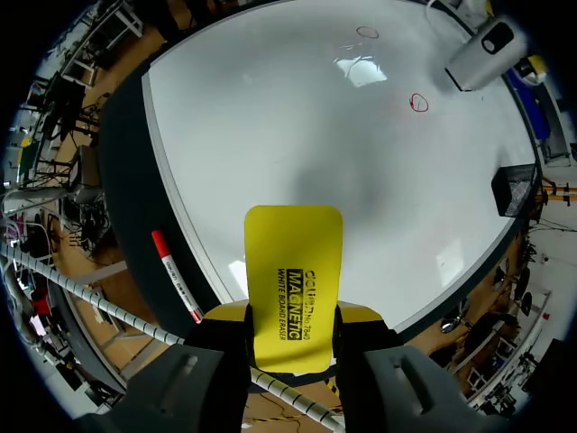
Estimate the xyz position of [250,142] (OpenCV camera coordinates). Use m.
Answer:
(-0.047, -0.086, 0.192)

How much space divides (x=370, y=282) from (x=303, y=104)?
0.724 ft

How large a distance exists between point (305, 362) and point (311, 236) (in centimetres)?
7.4

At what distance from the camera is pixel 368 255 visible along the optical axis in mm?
199

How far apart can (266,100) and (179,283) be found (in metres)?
0.249

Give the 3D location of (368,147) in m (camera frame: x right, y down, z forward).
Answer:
(0.084, -0.082, 0.189)

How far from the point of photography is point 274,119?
0.622 feet

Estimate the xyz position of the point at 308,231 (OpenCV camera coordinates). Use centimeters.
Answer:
(0.7, 0.5, 8.6)

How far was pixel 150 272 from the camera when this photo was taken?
0.708ft

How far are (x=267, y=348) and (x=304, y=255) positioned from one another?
5.8cm

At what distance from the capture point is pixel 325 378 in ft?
0.745

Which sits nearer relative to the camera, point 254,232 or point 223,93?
point 254,232

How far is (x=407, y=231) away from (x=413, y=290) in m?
0.082

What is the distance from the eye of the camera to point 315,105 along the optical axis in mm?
187

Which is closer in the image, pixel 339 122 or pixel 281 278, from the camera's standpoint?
pixel 281 278

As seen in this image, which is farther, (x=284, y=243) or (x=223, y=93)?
(x=223, y=93)

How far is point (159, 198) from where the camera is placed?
0.205m

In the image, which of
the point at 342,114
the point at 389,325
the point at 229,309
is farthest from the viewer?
the point at 389,325

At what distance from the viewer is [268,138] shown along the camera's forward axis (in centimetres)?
19.2

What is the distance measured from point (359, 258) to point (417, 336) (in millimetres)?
210

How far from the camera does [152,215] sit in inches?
8.18

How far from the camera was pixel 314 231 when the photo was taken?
3.40 inches

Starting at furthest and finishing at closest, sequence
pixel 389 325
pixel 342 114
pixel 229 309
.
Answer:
pixel 389 325 → pixel 342 114 → pixel 229 309
